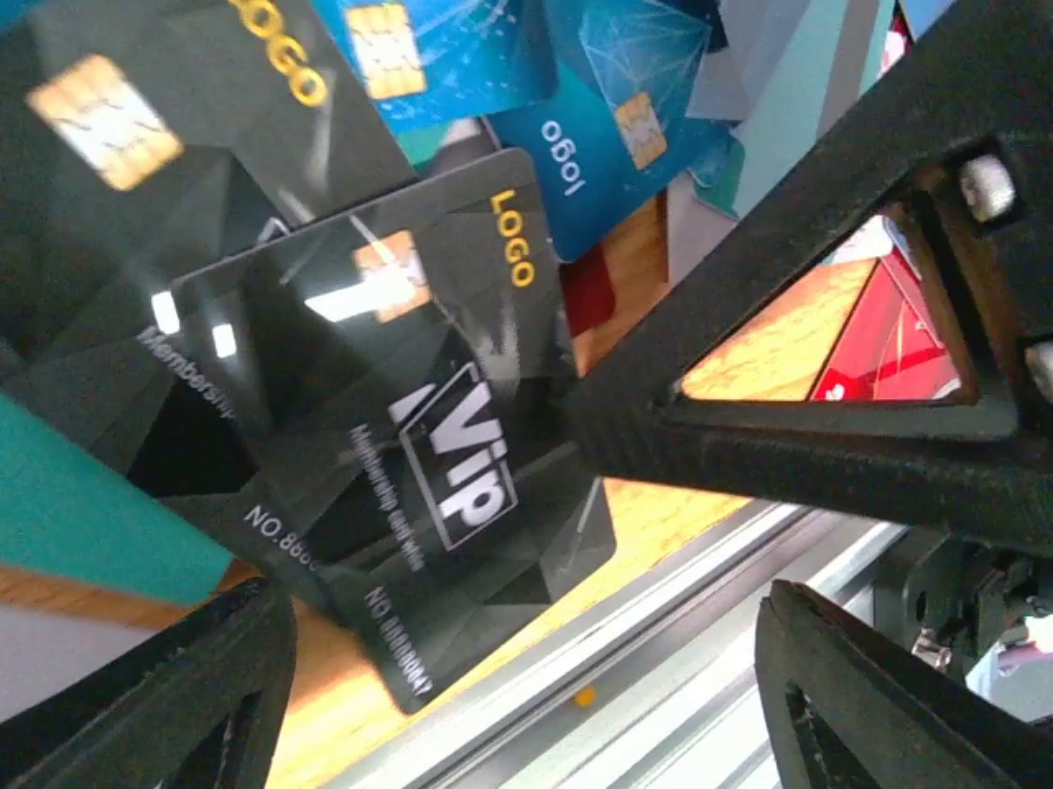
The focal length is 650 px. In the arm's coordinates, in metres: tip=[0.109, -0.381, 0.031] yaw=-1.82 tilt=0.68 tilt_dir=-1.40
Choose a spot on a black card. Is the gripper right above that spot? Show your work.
Black card: pixel (385, 346)
Going straight down, the gripper lands at: (458, 566)
Error right in the picture: about -0.013 m
Error up in the picture: about 0.040 m
Picture right, in the arm's axes = (cos(yaw), sin(yaw)) = (cos(-1.82), sin(-1.82)) = (-0.247, -0.969)
Picture up, in the arm's axes = (-sin(yaw), cos(yaw)) = (0.969, -0.247)
Move = error right * picture right + error up * picture up = -0.013 * (-0.247, -0.969) + 0.040 * (0.969, -0.247) = (0.042, 0.003) m
New position = tip + move = (0.109, -0.381) + (0.042, 0.003) = (0.151, -0.378) m
Distance to move = sqrt(0.042^2 + 0.003^2) = 0.042 m
Lined up (within 0.02 m)? 0.042 >= 0.02, so no
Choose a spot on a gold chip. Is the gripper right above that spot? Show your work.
Gold chip: pixel (92, 107)
Going straight down, the gripper lands at: (458, 566)
Error right in the picture: about -0.047 m
Error up in the picture: about 0.067 m
Picture right, in the arm's axes = (cos(yaw), sin(yaw)) = (cos(-1.82), sin(-1.82)) = (-0.247, -0.969)
Picture up, in the arm's axes = (-sin(yaw), cos(yaw)) = (0.969, -0.247)
Move = error right * picture right + error up * picture up = -0.047 * (-0.247, -0.969) + 0.067 * (0.969, -0.247) = (0.077, 0.029) m
New position = tip + move = (0.109, -0.381) + (0.077, 0.029) = (0.186, -0.352) m
Distance to move = sqrt(0.077^2 + 0.029^2) = 0.082 m
Lined up (within 0.02 m)? 0.082 >= 0.02, so no
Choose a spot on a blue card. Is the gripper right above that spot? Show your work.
Blue card: pixel (436, 61)
Going straight down, the gripper lands at: (458, 566)
Error right in the picture: about -0.006 m
Error up in the picture: about 0.079 m
Picture right, in the arm's axes = (cos(yaw), sin(yaw)) = (cos(-1.82), sin(-1.82)) = (-0.247, -0.969)
Picture up, in the arm's axes = (-sin(yaw), cos(yaw)) = (0.969, -0.247)
Move = error right * picture right + error up * picture up = -0.006 * (-0.247, -0.969) + 0.079 * (0.969, -0.247) = (0.078, -0.014) m
New position = tip + move = (0.109, -0.381) + (0.078, -0.014) = (0.187, -0.395) m
Distance to move = sqrt(0.078^2 + (-0.014)^2) = 0.079 m
Lined up (within 0.02 m)? 0.079 >= 0.02, so no
